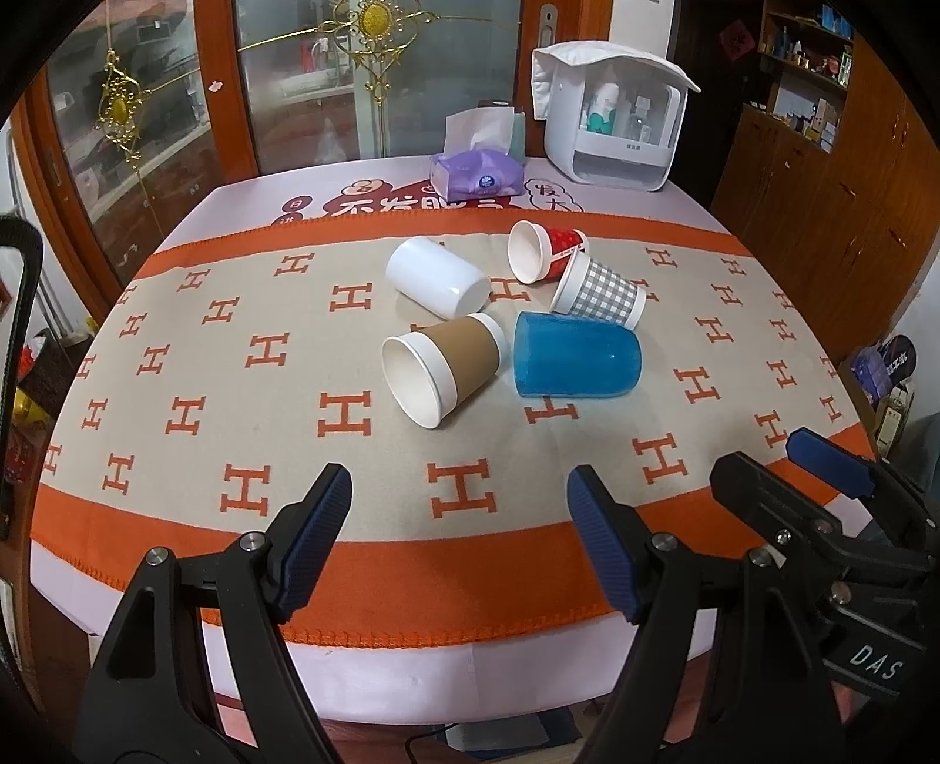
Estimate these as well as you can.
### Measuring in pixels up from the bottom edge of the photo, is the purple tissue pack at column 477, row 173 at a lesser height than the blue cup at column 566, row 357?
no

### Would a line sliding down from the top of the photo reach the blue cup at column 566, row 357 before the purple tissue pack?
no

